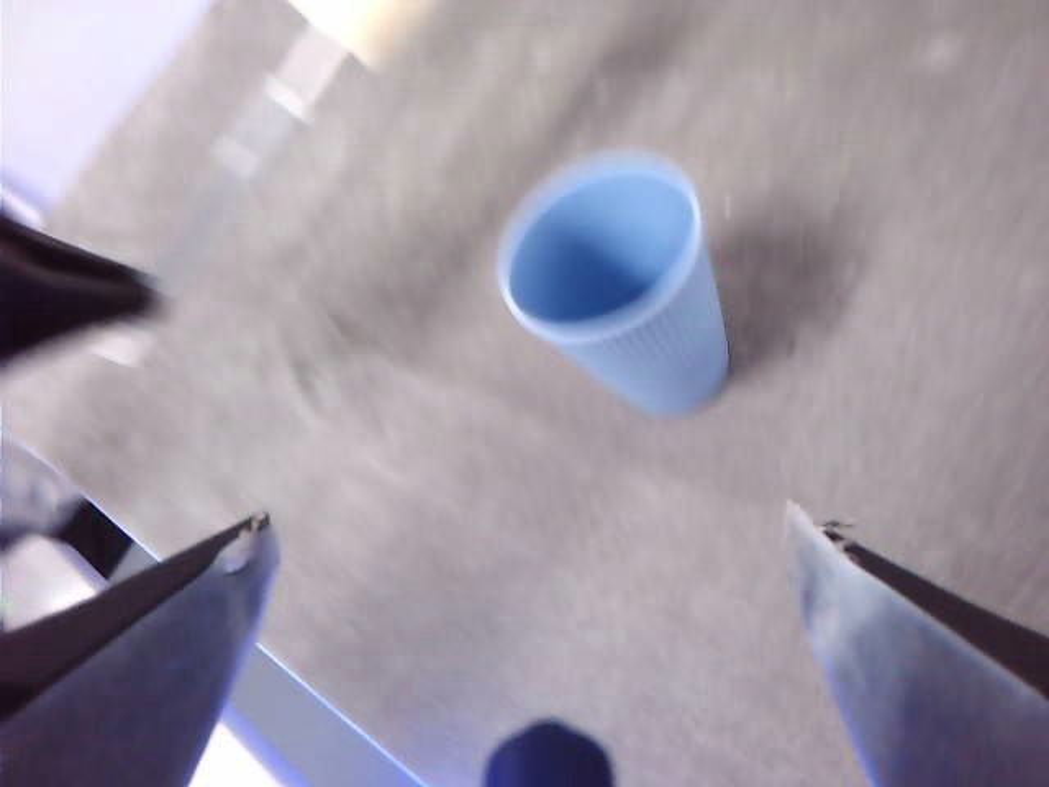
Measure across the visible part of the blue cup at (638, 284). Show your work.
Physical size: about 7.7 cm
Endpoints: (512, 312), (711, 269)
Size in the image = sqrt((711 - 512)^2 + (312 - 269)^2) = 204 px
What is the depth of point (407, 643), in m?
0.367
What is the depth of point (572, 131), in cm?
47.0
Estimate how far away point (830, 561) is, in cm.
11.4
